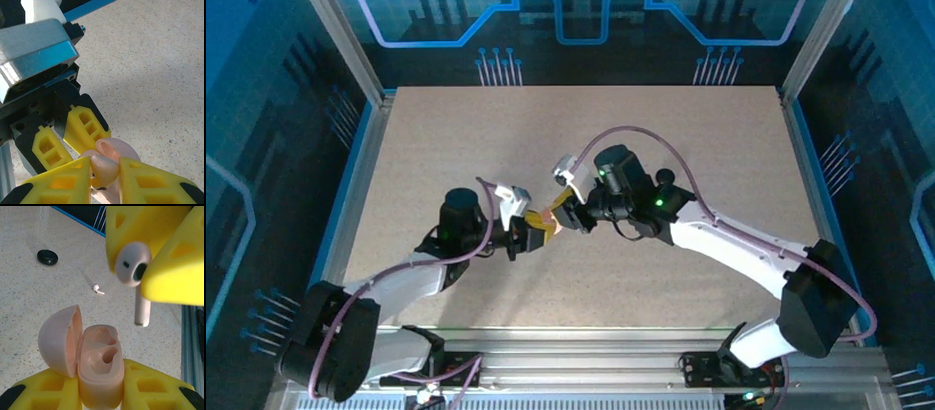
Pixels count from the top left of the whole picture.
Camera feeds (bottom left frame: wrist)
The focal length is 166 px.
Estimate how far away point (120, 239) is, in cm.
6.0
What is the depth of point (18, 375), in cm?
20.9
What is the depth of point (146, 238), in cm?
7.1
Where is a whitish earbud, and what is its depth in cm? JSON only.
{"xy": [133, 263], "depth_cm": 5.4}
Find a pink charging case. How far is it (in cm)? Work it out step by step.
Position in the image: (100, 367)
Edge pixels: (52, 315), (122, 391)
Size in the image = sqrt((122 - 52)**2 + (391 - 315)**2) = 103 px
True size ~ 4.4 cm
Depth = focal length * true size / size in the image = 166 * 4.4 / 103 = 7.1 cm
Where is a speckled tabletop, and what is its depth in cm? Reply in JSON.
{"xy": [6, 304], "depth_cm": 27.5}
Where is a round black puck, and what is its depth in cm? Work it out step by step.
Position in the image: (47, 257)
Edge pixels: (37, 254), (57, 260)
Size in the image = sqrt((57 - 37)**2 + (260 - 254)**2) = 21 px
True size ~ 4.8 cm
Depth = focal length * true size / size in the image = 166 * 4.8 / 21 = 37.9 cm
